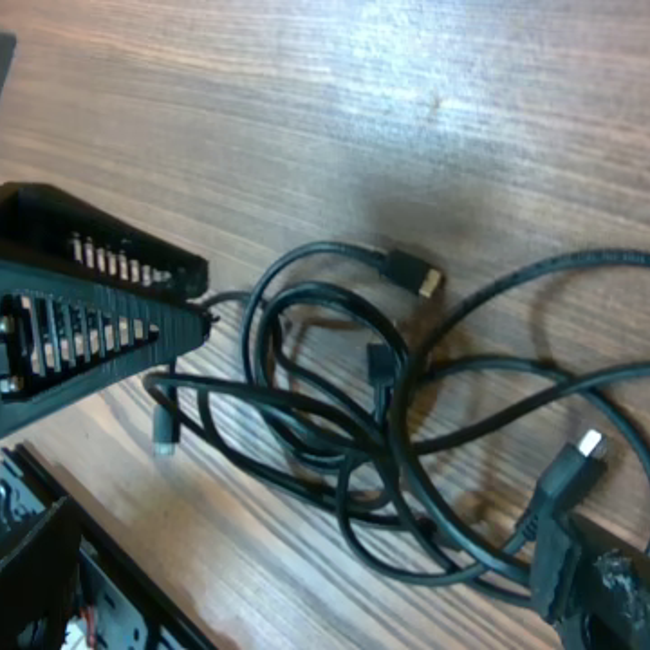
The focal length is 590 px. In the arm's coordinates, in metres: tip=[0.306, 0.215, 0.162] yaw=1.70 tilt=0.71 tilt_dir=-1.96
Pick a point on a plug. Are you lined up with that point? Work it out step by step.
Plug: at (407, 269)
Spot straight below the gripper: (573, 382)
Gap right in the picture ≈ -0.074 m
Gap up in the picture ≈ 0.043 m
Picture right, in the arm's axes = (cos(yaw), sin(yaw)) = (cos(1.70), sin(1.70)) = (-0.129, 0.992)
Picture up, in the arm's axes = (-sin(yaw), cos(yaw)) = (-0.992, -0.129)
Move = gap right × picture right + gap up × picture up = -0.074 × (-0.129, 0.992) + 0.043 × (-0.992, -0.129) = (-0.033, -0.079) m
Goal = tip + move = (0.306, 0.215) + (-0.033, -0.079) = (0.273, 0.136) m
Length of the move = √((-0.033)² + (-0.079)²) = 0.086 m
Lined up (within 0.02 m)? 0.086 ≥ 0.02, so no
